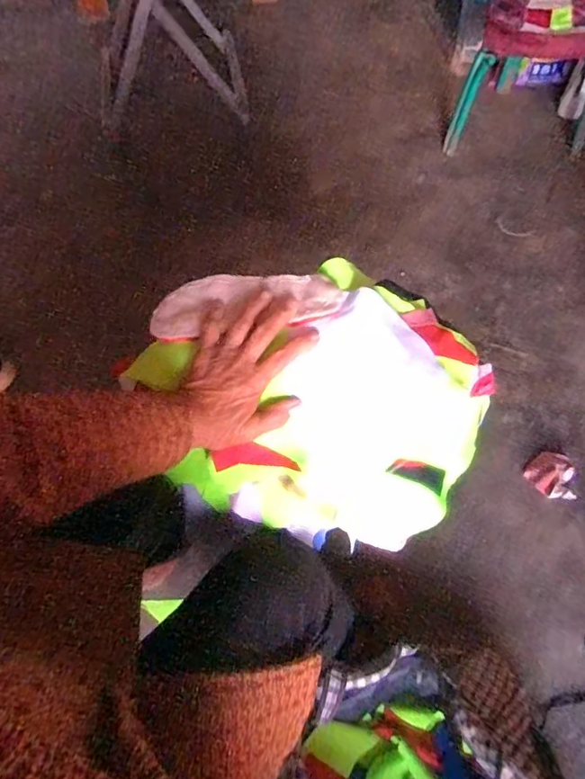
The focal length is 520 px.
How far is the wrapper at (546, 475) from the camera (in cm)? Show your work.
Edge pixels: (522, 474), (575, 474)
Physical span ≈ 9.6 cm
Span in the image = 575 - 522 = 53 px
Distance = focal length × physical span / span in the image = 520 × 9.6 / 53 = 94.2 cm
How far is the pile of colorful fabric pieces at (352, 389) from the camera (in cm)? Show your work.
Edge pixels: (119, 384), (495, 384)
Physical span ≈ 38.9 cm
Span in the image = 495 - 119 = 376 px
Distance = focal length × physical span / span in the image = 520 × 38.9 / 376 = 53.8 cm
